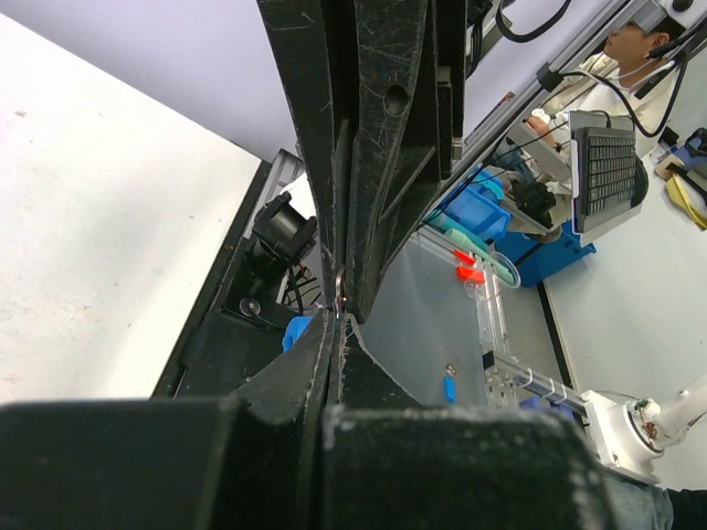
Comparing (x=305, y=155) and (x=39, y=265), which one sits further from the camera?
(x=39, y=265)

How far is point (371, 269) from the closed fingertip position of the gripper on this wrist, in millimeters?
25

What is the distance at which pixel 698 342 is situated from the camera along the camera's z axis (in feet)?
6.383

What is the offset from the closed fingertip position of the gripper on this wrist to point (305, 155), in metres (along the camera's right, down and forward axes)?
(-0.011, -0.058, 0.007)

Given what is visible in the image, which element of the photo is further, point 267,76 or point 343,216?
point 267,76

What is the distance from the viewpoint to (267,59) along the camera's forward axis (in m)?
0.731

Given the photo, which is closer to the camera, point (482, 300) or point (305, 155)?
point (305, 155)

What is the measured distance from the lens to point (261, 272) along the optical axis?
636mm

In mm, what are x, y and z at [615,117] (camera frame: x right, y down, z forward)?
(447, -258, 725)

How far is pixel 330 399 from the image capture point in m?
0.078

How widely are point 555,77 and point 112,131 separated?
683 millimetres

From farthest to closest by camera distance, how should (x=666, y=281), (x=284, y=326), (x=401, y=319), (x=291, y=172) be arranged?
(x=666, y=281) → (x=291, y=172) → (x=401, y=319) → (x=284, y=326)

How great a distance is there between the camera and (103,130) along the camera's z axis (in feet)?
2.124

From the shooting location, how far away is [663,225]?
233.5 cm

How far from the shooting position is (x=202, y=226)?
65.0cm

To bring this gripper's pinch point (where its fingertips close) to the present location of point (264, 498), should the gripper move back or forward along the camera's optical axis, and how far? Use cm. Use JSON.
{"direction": "back", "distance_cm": 9.8}

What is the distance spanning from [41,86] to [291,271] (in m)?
0.455

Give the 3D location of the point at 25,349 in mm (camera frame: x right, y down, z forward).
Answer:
(-331, 81, 437)

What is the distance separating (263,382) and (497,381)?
2.645 ft

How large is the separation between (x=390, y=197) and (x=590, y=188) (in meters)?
0.547

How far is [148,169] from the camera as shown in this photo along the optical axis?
2.145ft

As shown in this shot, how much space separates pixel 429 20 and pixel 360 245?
7.6 cm

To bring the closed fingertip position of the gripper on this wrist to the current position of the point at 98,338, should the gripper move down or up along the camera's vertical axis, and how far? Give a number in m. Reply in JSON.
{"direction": "down", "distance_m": 0.059}

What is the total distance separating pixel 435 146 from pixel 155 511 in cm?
17.3

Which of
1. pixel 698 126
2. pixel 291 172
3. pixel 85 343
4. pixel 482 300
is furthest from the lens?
pixel 698 126

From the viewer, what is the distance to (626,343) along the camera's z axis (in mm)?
2205

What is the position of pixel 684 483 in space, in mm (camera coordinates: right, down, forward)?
(1340, 857, 1729)
